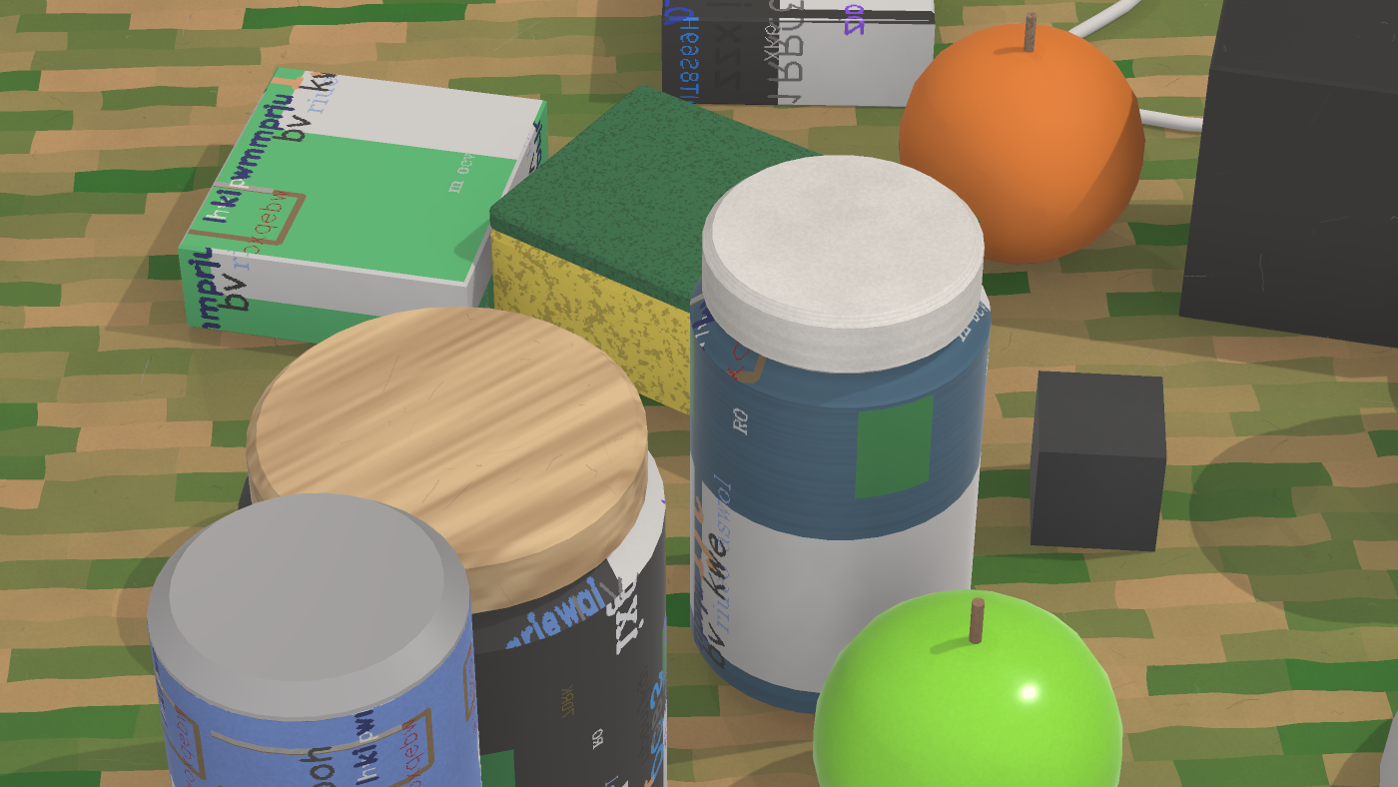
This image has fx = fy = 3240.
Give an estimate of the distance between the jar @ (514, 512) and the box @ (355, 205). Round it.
Roughly 9 inches.

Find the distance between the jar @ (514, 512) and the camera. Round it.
Roughly 23 inches.

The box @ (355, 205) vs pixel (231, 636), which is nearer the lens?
Pixel (231, 636).

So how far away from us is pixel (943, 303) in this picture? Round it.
Roughly 25 inches.

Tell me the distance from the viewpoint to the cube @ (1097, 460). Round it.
Roughly 28 inches.

